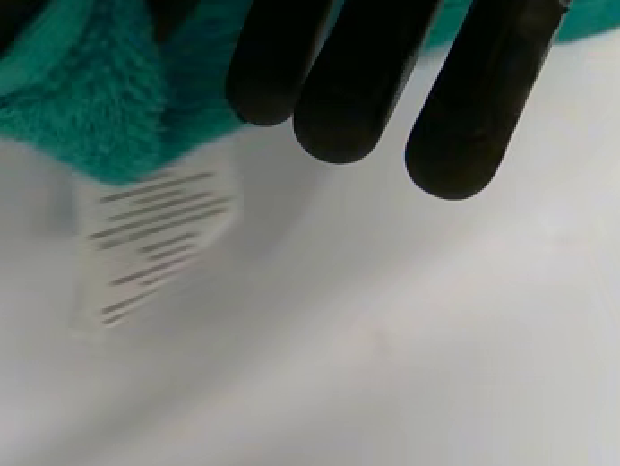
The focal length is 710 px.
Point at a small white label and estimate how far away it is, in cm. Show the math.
Location: (151, 228)
Edge pixels: (77, 257), (238, 215)
Size in the image = √((238 − 77)² + (257 − 215)²) = 166 px
Physical size ≈ 4.2 cm
Depth = focal length × physical size / size in the image = 710 × 4.2 / 166 = 18.0 cm
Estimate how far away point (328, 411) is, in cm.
19.0
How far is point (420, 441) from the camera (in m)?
0.200
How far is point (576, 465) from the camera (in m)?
0.226
